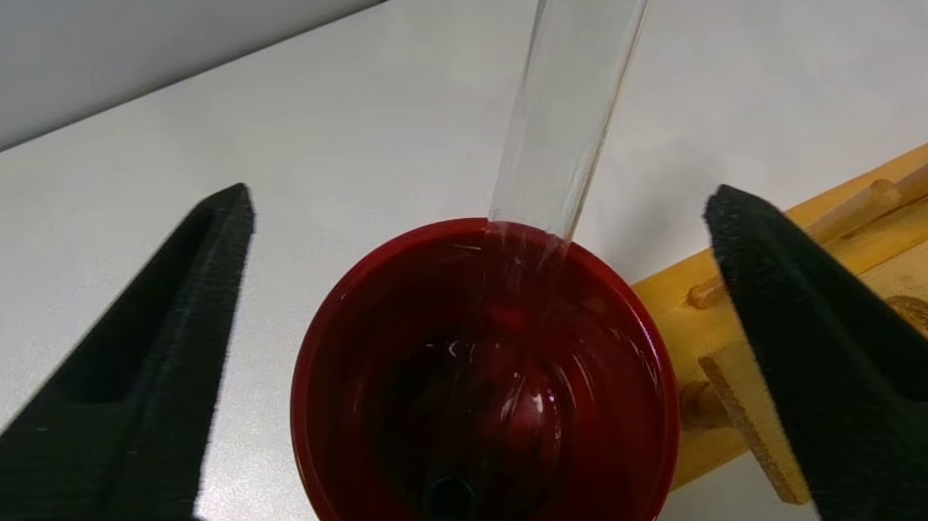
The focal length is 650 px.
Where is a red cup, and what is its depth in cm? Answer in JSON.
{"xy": [484, 411], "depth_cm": 21.1}
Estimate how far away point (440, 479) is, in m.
0.205
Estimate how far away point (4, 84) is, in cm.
24.0
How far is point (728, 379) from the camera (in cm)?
14.2
